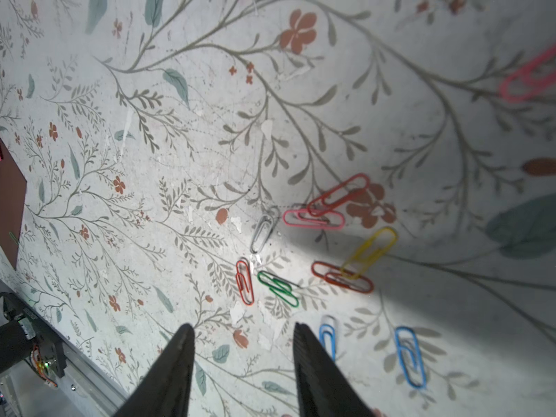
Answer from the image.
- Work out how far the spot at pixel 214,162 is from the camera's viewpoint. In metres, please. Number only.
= 0.13
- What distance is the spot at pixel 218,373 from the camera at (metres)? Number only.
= 0.17
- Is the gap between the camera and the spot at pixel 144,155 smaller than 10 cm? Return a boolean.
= False
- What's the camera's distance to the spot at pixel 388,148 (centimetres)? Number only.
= 10
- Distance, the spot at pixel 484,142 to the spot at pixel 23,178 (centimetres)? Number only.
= 41
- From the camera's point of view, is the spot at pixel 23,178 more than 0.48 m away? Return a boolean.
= False
